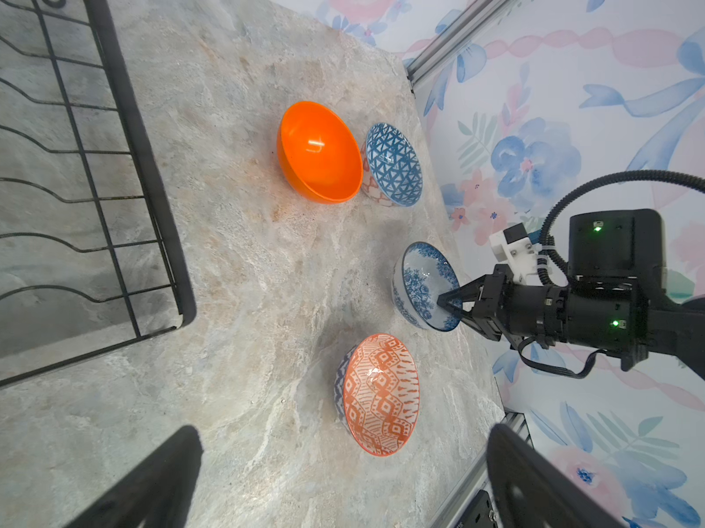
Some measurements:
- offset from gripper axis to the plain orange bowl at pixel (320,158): Left 2.5 cm; up 4.1 cm.
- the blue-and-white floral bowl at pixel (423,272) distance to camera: 44.0 cm.
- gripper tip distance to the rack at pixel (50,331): 23.9 cm.
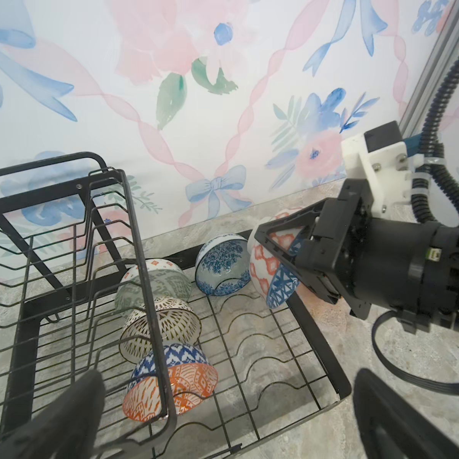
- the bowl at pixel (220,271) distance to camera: 48.5 cm.
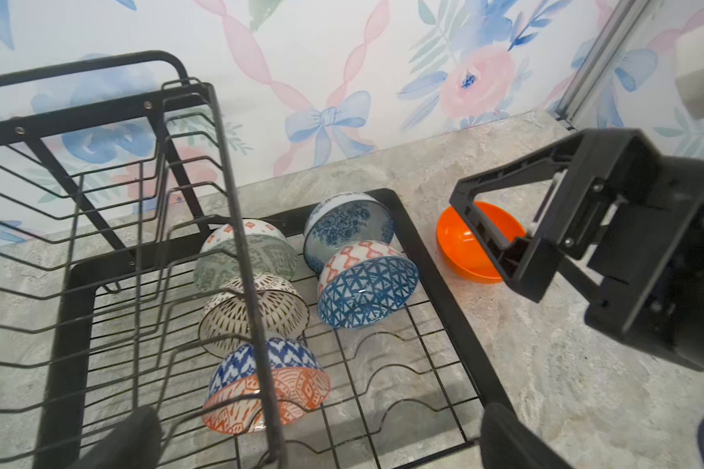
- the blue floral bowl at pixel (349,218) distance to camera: 44.6 cm.
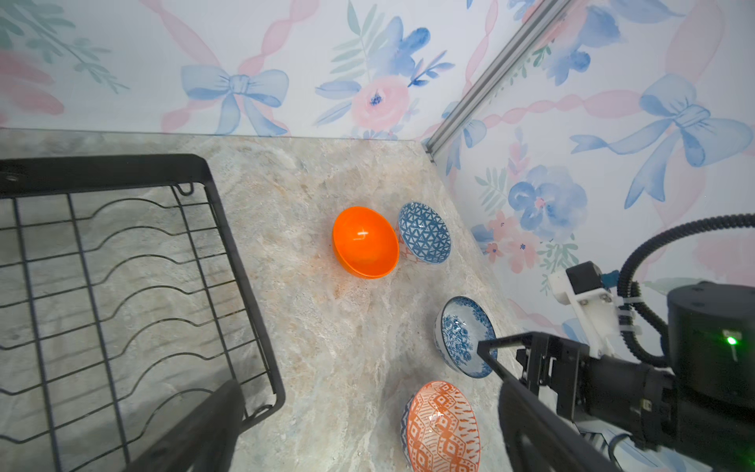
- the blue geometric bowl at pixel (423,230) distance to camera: 52.5 cm.
